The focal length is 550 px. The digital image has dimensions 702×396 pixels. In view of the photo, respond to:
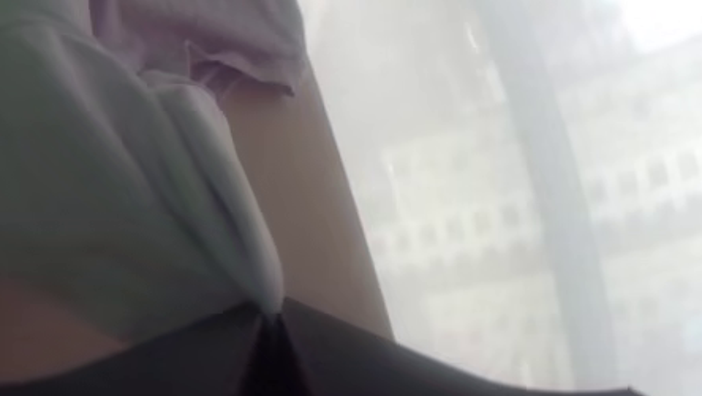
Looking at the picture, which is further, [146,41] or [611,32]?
[611,32]

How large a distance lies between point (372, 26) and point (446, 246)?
337 mm

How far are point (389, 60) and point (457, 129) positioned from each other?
0.464ft

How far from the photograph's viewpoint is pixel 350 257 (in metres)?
0.55

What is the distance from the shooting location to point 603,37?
61.9 centimetres

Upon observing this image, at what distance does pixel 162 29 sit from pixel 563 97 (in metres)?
0.50

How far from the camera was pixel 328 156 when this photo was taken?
1.814 ft

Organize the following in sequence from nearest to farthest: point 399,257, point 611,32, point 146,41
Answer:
point 146,41, point 611,32, point 399,257

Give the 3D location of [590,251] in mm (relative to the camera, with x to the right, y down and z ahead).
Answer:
(320, 72, 671)

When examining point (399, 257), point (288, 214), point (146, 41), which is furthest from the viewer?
point (399, 257)

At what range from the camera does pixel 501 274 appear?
73.9cm

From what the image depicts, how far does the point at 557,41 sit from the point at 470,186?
229 mm

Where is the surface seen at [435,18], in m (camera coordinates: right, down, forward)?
(0.123, -0.248, 0.727)

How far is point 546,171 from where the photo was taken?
68.8 centimetres

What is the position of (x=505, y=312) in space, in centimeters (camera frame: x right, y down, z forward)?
(22.2, 16.3, 74.3)

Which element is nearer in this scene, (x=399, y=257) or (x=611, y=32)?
(x=611, y=32)

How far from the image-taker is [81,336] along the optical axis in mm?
278

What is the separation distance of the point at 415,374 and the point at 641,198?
678 millimetres

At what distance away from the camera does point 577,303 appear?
0.69 m

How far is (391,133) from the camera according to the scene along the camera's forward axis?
0.79 meters

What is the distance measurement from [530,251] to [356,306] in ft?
0.98

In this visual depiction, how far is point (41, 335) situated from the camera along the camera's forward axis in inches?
10.48

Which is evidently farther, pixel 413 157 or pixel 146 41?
pixel 413 157
